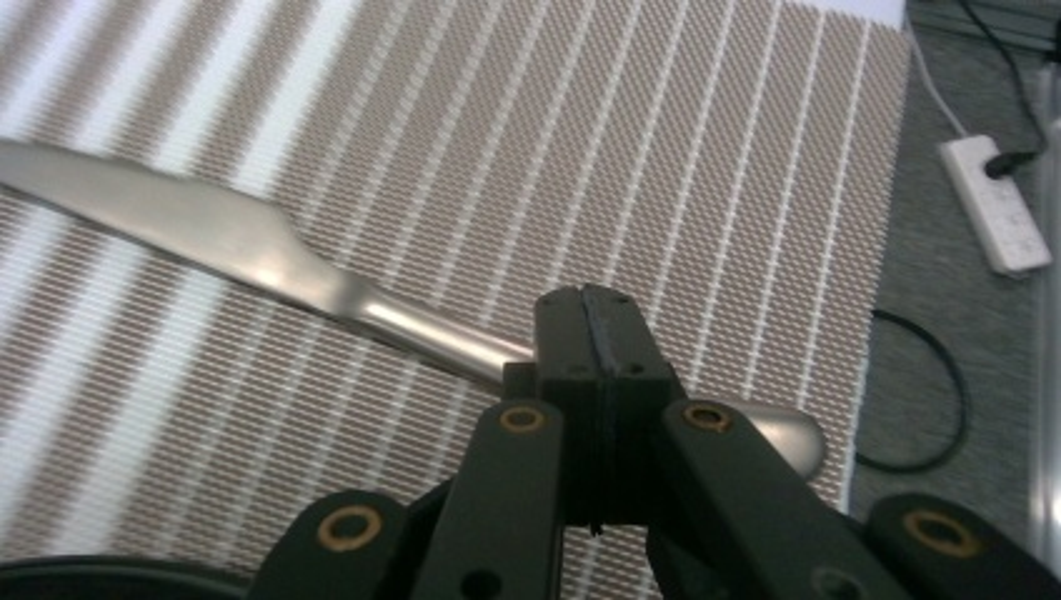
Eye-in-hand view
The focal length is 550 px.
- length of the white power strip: 23 cm
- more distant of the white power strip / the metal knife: the white power strip
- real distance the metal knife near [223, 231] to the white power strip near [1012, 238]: 112 cm
